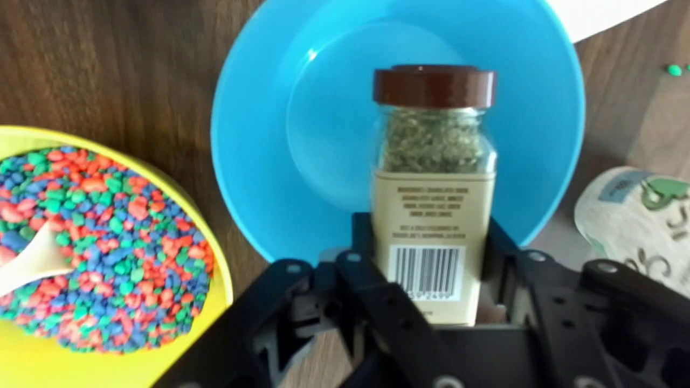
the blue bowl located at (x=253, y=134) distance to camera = 20.6 cm
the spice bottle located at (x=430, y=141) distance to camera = 13.1 cm
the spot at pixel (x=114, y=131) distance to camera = 23.8 cm
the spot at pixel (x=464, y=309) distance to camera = 14.9 cm
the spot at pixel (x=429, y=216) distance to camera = 13.7 cm
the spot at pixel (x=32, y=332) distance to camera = 24.8 cm
